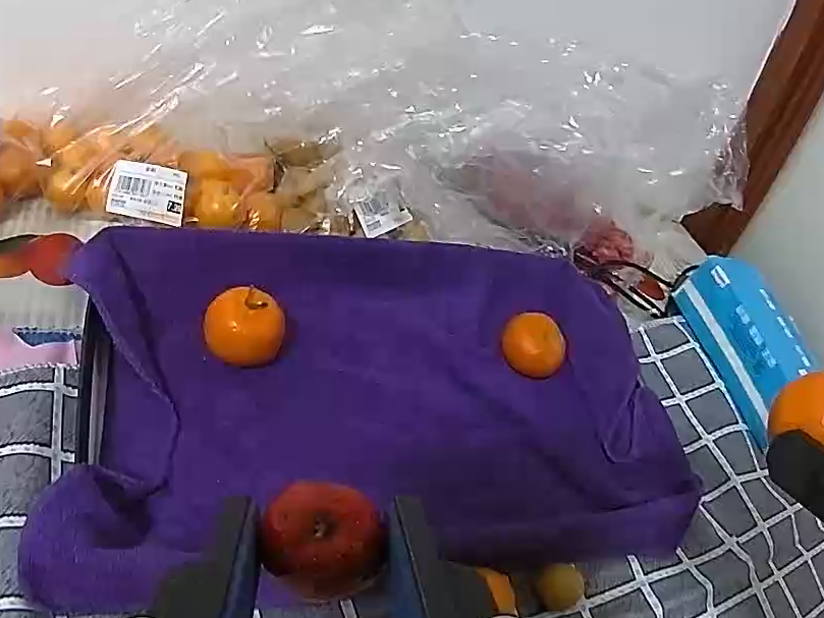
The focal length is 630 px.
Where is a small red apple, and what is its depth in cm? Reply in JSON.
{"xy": [321, 537], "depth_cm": 10.8}
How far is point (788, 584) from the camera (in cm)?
31.0
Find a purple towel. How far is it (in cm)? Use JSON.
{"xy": [413, 401], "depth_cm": 35.1}
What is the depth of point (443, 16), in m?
0.40
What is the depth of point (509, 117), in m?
0.38
